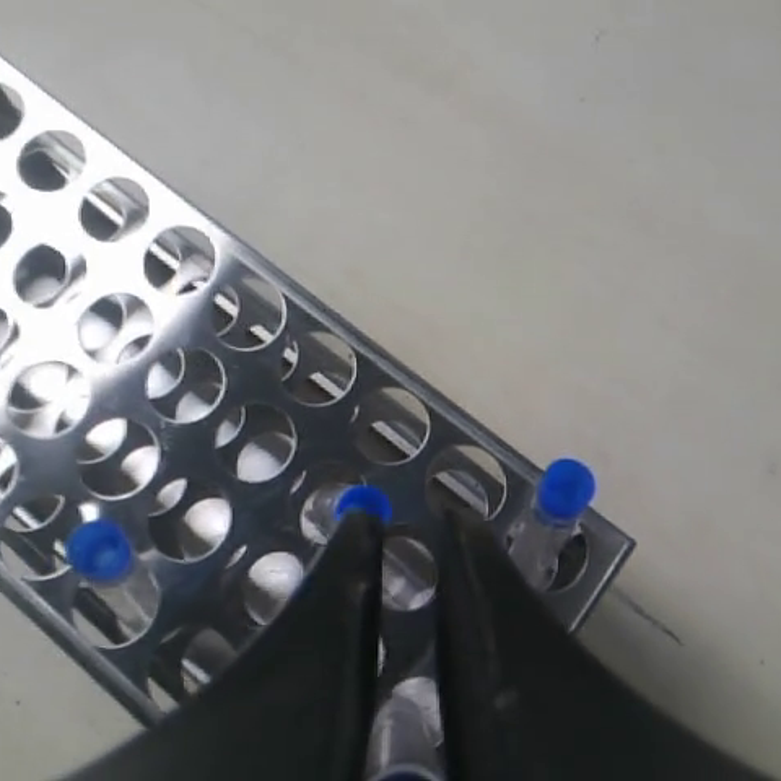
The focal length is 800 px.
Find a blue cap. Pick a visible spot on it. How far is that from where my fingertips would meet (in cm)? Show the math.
Where the fingertips would meet: at (412, 570), depth: about 12.0 cm
Blue cap: at (98, 545), depth: about 17.5 cm
Ahead = object depth - fingertip depth = 17.5 - 12.0 = 5.5 cm
Right of the fingertips: about -6.8 cm
Down from the fingertips: about 0.9 cm
Straight-line distance = sqrt(ahead^2 + right^2 + down^2) = sqrt(5.5^2 + (-6.8)^2 + 0.9^2) = 8.8 cm
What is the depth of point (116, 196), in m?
0.243
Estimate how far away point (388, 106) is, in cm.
35.7
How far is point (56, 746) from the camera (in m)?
0.269
